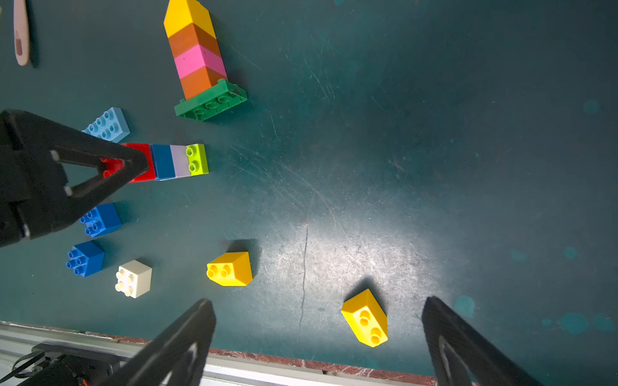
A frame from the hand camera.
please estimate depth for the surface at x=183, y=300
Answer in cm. 28.2 cm
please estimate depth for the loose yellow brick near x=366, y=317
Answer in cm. 18.6 cm
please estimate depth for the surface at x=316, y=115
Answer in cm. 21.2 cm
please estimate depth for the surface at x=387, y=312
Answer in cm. 21.3 cm
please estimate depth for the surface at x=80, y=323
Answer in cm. 34.5 cm
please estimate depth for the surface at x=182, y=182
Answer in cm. 26.3 cm
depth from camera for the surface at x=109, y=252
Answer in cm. 31.1 cm
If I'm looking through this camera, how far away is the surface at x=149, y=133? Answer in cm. 26.9 cm
